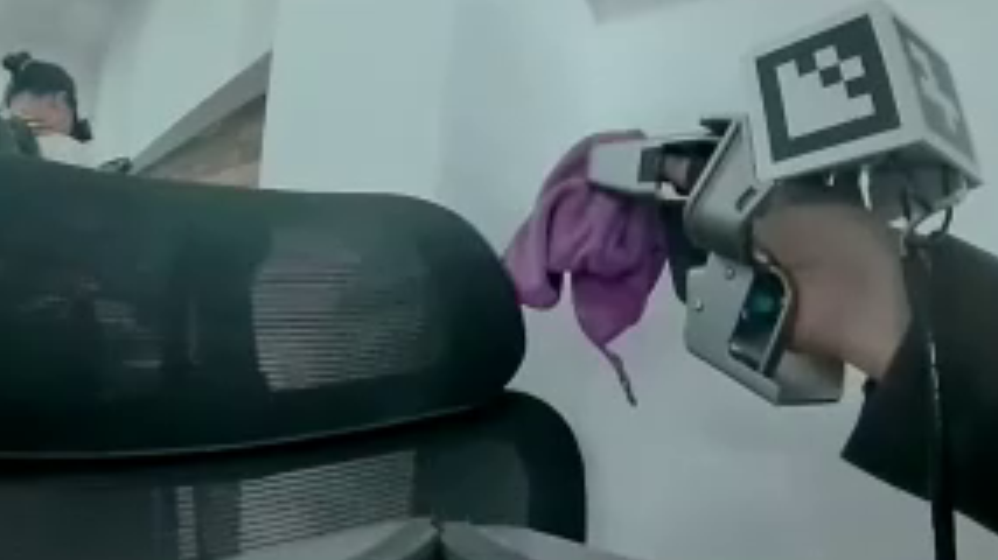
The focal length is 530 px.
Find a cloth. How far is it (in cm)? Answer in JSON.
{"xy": [597, 243], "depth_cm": 30.3}
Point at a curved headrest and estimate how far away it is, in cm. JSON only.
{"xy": [54, 309], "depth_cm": 23.2}
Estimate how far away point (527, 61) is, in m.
0.46
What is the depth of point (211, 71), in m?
1.16
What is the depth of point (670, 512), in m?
0.43
